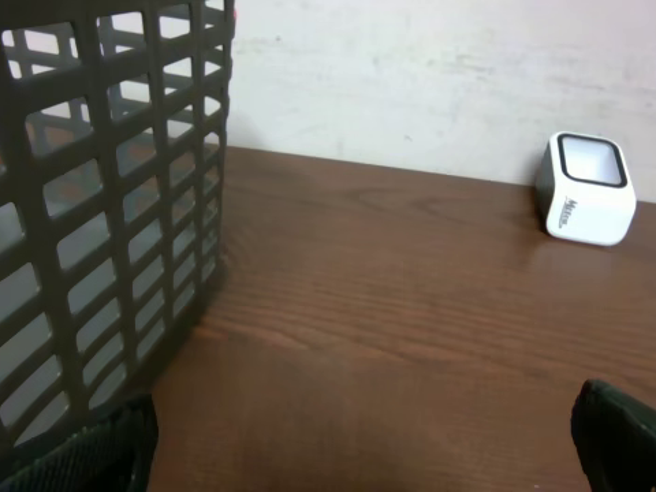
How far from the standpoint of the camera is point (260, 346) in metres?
0.33

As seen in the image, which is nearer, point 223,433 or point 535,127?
point 223,433

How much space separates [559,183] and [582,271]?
98mm

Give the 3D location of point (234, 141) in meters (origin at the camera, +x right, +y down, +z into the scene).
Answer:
(-0.130, -0.148, 0.639)

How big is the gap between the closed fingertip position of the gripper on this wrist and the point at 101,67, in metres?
0.14

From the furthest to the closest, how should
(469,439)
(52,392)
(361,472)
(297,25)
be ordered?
(297,25) → (469,439) → (361,472) → (52,392)

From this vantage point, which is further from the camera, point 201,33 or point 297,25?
point 297,25

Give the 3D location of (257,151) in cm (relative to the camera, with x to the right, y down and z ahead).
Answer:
(-9.7, -13.3, 63.2)

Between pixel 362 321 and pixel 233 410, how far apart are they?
123 millimetres

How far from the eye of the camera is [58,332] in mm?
184

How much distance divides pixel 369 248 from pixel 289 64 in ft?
0.92

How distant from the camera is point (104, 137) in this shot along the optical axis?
167 millimetres

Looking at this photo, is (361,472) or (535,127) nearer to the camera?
(361,472)

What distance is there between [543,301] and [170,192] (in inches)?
13.09

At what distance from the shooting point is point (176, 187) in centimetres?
23.8

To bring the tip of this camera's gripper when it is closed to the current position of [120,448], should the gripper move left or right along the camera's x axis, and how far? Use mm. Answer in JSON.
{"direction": "left", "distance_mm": 45}

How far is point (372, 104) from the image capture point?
58.1cm

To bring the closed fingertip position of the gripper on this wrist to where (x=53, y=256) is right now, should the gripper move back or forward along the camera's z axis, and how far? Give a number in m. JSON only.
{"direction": "forward", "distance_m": 0.071}

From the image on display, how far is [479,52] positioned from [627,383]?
40.2cm

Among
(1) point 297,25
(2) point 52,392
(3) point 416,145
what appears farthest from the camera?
(3) point 416,145

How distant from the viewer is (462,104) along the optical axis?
1.846ft

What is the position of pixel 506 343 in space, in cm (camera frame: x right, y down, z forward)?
(14.5, 7.9, 34.8)

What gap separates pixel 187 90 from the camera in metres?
0.21

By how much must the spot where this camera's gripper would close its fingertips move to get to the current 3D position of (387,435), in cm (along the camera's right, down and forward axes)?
(3.1, 8.5, 18.2)

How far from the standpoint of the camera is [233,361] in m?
0.32

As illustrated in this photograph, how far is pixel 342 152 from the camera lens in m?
0.62

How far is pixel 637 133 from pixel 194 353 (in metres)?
0.59
